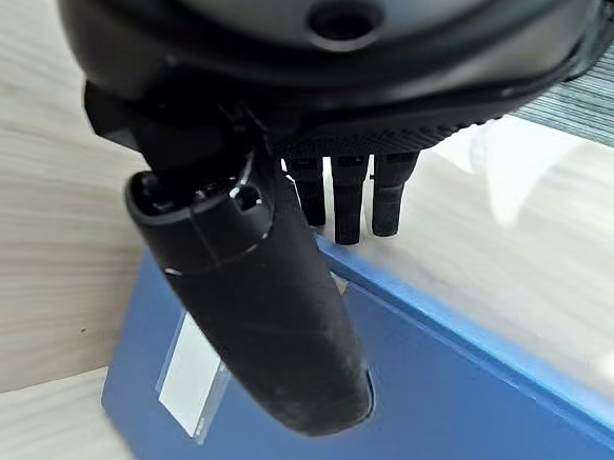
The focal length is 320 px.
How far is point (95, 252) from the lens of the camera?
25.5 cm

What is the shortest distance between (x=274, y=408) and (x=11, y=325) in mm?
261

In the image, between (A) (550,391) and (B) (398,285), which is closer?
(A) (550,391)

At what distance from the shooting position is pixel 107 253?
262 mm

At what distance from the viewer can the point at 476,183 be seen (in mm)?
155

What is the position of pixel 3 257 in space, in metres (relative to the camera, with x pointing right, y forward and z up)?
(-0.198, 0.212, -0.018)

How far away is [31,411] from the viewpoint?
0.25 metres

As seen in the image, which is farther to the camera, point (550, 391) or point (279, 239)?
point (550, 391)

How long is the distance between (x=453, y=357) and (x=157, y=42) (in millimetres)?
144

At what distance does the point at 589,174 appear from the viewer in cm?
13.8

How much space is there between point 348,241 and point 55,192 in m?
0.20

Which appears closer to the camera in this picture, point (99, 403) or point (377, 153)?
point (377, 153)

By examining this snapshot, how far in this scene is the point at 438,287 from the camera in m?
0.15

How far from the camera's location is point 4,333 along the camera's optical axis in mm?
235

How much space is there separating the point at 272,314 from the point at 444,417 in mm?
108

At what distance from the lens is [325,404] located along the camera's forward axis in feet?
0.28

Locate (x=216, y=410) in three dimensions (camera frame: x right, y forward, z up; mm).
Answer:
(-55, 191, -109)

